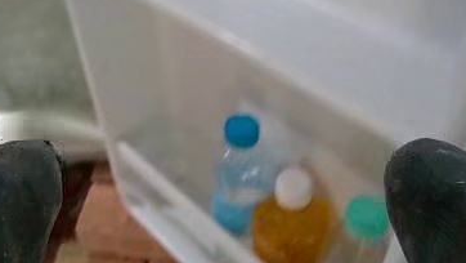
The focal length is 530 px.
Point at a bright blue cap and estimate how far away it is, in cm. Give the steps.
Location: (241, 126)
Edges: (224, 131), (259, 131)
Span in the image = 259 - 224 = 35 px
True span ≈ 3.0 cm
Depth = focal length * true span / span in the image = 530 * 3.0 / 35 = 45.4 cm
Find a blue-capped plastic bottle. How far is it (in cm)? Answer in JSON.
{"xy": [246, 169], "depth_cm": 46.6}
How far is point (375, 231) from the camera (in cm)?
38.2
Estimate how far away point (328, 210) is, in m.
0.46
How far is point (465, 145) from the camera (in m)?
0.22
